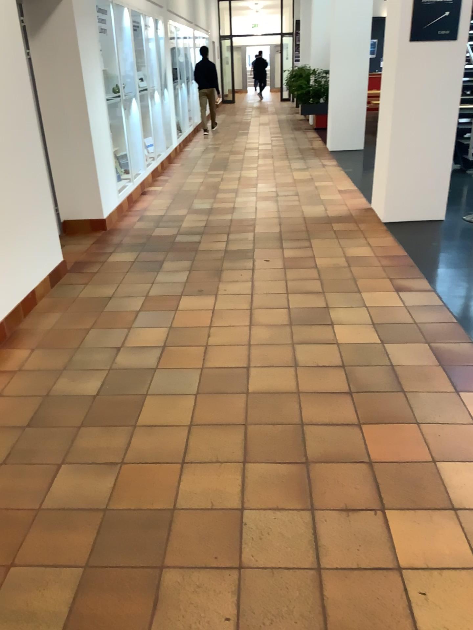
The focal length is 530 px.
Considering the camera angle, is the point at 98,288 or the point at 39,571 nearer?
the point at 39,571

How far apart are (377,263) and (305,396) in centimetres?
197

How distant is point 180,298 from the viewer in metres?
3.71

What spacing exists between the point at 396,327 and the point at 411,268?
1.09m

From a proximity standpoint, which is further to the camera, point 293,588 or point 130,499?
point 130,499

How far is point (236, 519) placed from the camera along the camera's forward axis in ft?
6.12

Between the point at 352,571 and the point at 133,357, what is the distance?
1708 mm

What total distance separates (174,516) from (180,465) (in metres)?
0.28

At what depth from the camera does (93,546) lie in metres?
1.78

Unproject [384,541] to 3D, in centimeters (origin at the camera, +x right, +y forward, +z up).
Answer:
(50, 176, -78)

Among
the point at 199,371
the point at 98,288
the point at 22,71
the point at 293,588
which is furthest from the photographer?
the point at 98,288

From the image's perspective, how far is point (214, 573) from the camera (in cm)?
166

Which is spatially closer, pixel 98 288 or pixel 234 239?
pixel 98 288

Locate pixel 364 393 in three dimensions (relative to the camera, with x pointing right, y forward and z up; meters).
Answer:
(0.63, 2.56, -0.42)

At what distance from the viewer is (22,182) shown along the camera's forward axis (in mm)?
3492

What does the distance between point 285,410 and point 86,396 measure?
3.26 ft

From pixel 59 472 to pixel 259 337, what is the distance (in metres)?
1.41

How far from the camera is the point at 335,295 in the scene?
3.64 metres

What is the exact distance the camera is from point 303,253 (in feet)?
14.6

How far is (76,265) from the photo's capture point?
440cm

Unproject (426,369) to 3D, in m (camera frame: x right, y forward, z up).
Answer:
(0.99, 2.73, -0.32)

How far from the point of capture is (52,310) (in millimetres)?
3625

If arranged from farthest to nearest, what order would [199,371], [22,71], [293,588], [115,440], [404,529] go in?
1. [22,71]
2. [199,371]
3. [115,440]
4. [404,529]
5. [293,588]
